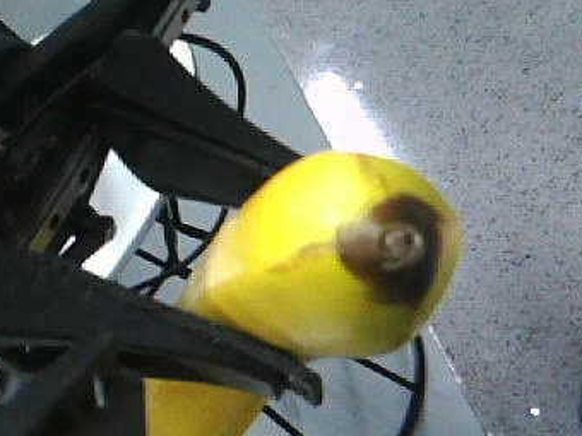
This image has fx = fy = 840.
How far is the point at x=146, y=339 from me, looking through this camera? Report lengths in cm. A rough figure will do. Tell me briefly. It's 19cm away.
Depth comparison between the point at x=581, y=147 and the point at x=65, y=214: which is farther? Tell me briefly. I'd go with the point at x=581, y=147.
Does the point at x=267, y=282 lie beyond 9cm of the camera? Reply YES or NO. YES.
